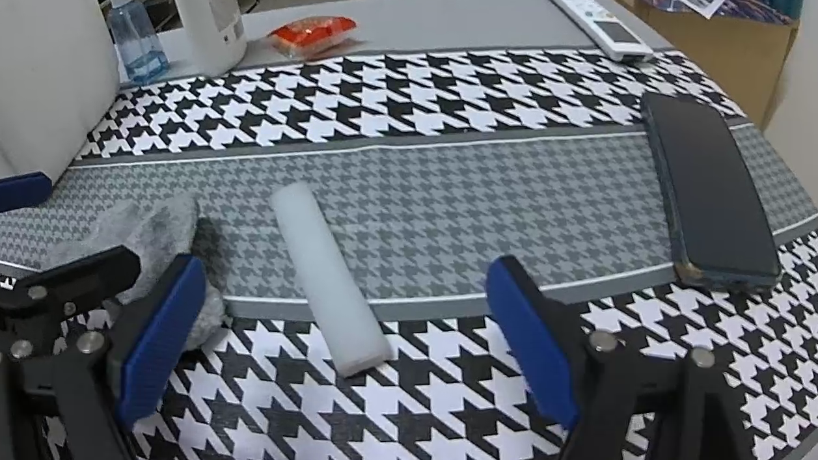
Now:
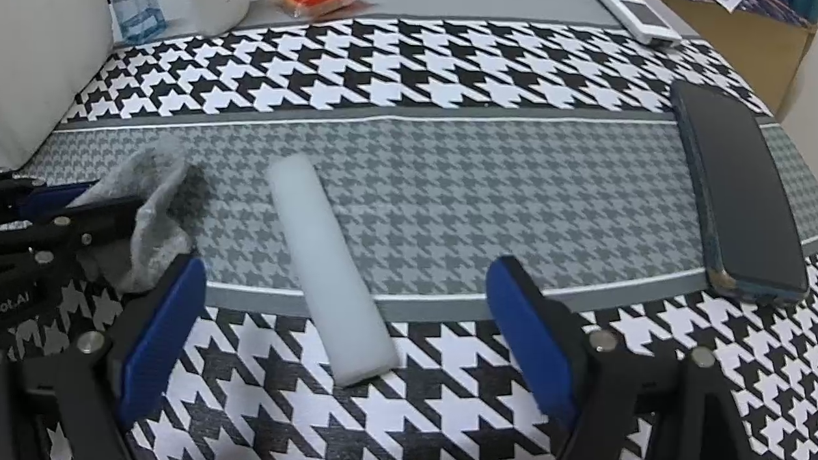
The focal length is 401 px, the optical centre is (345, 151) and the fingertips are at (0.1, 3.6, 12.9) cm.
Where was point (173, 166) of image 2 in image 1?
[185, 198]
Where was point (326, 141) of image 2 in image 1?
[322, 170]
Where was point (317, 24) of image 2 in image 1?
[311, 63]
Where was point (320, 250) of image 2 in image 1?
[320, 264]
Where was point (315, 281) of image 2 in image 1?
[316, 289]
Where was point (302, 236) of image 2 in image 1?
[304, 252]
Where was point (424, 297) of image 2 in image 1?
[412, 299]
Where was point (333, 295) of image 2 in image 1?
[333, 300]
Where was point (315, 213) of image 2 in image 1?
[315, 232]
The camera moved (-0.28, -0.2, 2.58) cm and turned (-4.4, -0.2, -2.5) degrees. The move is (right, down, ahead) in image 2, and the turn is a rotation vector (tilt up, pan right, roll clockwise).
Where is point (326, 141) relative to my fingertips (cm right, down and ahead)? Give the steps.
In image 1: (322, 170)
Lens distortion: small
Corrected for the turn = (322, 170) rotated by (4.4, 0.2, 2.5) degrees = (323, 138)
Shift in x = 323 - 326 = -3 px, too small to triangulate
Estimated depth: about 20.5 cm
Right of the camera = (x - centre x) * depth / focal length = (326 - 345) * 20.5 / 401 = -1.0 cm
Down from the camera = (y - centre y) * depth / focal length = (141 - 151) * 20.5 / 401 = -0.5 cm
Offset = (right, down, depth) - fingertips = (-1.0, -0.5, 20.5) - (0.1, 3.6, 12.9) = (-1.1, -4.1, 7.6) cm
Between the fingers? no
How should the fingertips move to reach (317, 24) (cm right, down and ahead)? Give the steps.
In image 1: (311, 63)
Lens distortion: small
Corrected for the turn = (311, 63) rotated by (4.4, 0.2, 2.5) degrees = (316, 29)
Shift in y = 29 - 24 = 5 px, too small to triangulate
Estimated depth: about 30.8 cm
Right of the camera: about -2.2 cm
Down from the camera: about -10.2 cm
Offset = (right, down, depth) - fingertips = (-2.2, -10.2, 30.8) - (0.1, 3.6, 12.9) = (-2.3, -13.8, 17.9) cm
Between the fingers? no
